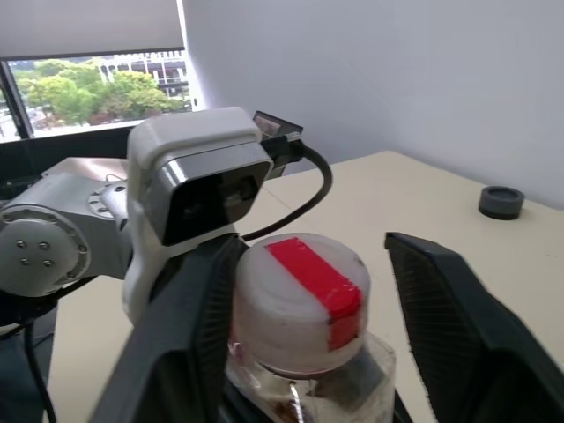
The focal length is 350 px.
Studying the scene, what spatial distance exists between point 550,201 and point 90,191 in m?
0.692

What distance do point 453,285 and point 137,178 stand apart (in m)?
0.098

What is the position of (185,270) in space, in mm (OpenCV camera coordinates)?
(-19, 13, 74)

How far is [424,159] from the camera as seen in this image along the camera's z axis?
809 millimetres

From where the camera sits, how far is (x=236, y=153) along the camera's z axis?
0.117 meters

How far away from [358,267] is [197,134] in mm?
66

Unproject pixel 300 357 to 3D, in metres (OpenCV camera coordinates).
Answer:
(0.006, 0.036, 0.085)

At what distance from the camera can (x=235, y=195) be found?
125mm

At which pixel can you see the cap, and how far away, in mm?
(300, 299), 84 mm

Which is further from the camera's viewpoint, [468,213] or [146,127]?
[468,213]

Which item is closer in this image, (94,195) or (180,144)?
(180,144)

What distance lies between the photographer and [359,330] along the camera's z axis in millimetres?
88

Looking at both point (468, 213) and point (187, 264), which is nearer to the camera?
point (187, 264)

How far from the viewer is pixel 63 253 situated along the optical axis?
0.192 meters

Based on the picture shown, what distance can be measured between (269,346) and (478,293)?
0.159 feet

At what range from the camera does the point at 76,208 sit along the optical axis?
18.8cm

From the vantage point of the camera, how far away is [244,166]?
11.5 cm

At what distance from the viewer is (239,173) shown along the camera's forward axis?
11.6 centimetres
